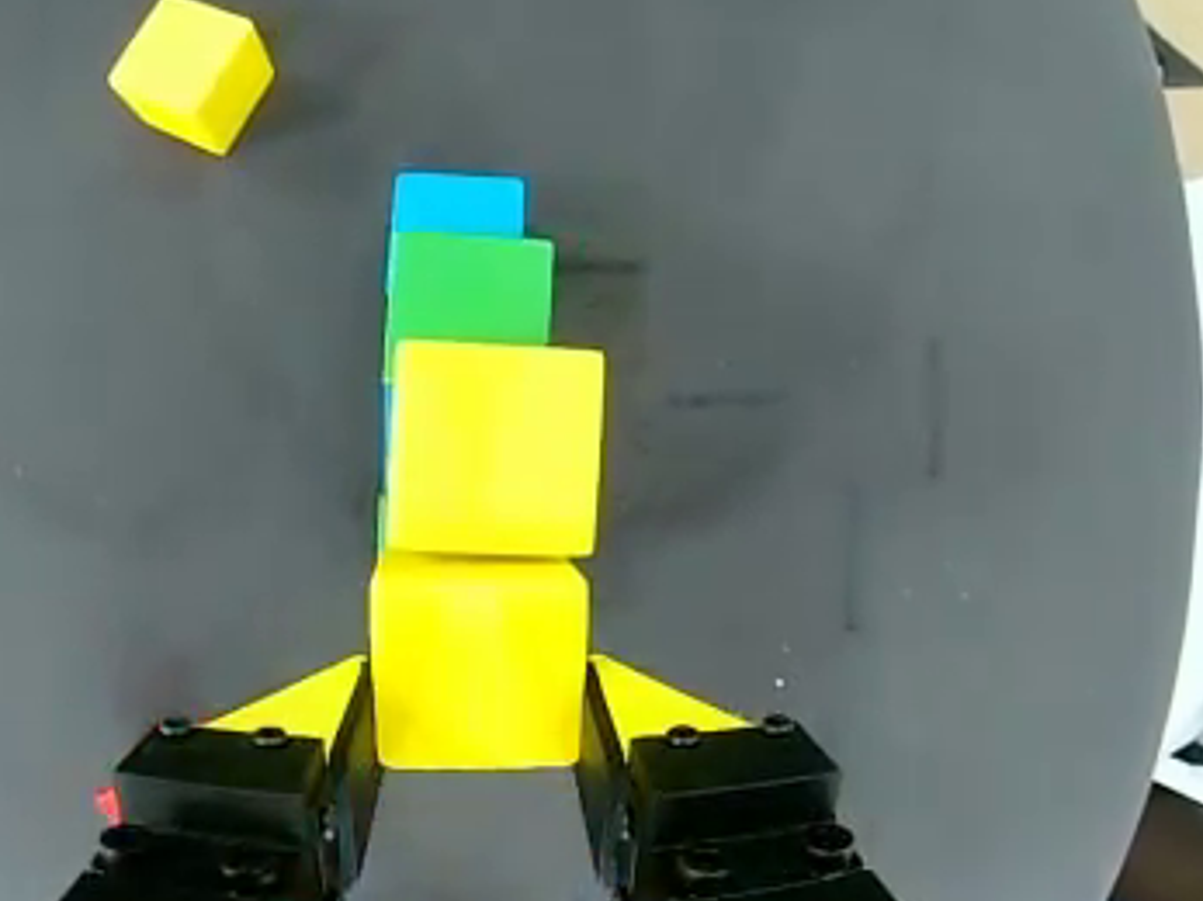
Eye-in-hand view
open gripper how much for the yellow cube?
3 centimetres
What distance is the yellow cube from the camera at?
10 centimetres
